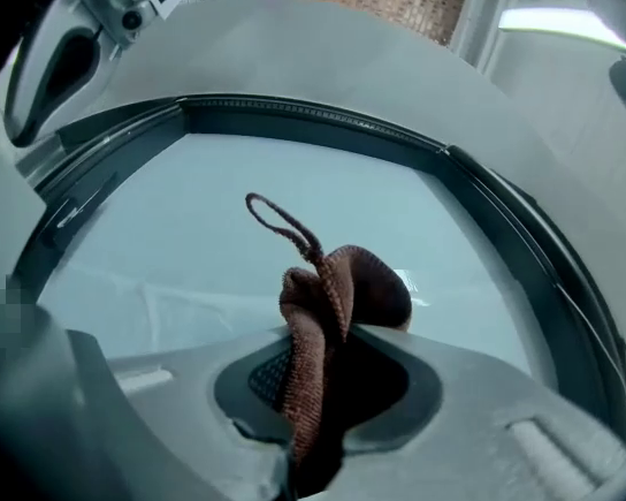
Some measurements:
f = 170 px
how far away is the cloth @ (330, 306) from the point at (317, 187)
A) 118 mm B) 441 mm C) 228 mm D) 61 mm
C) 228 mm

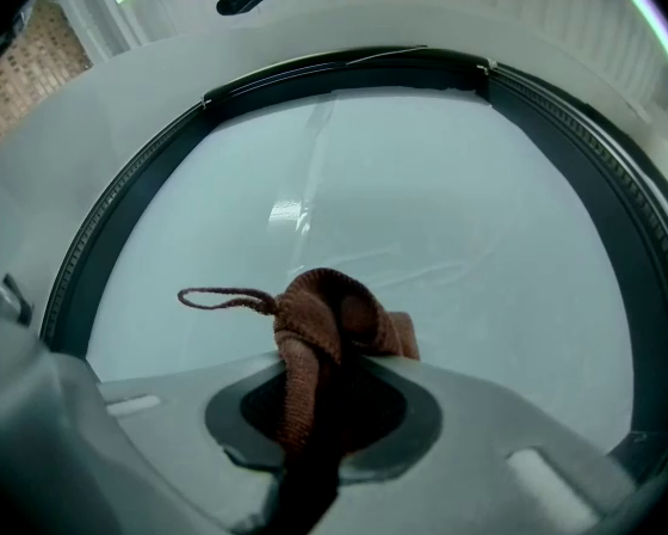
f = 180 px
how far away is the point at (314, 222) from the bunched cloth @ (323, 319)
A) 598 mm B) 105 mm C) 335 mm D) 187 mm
B) 105 mm

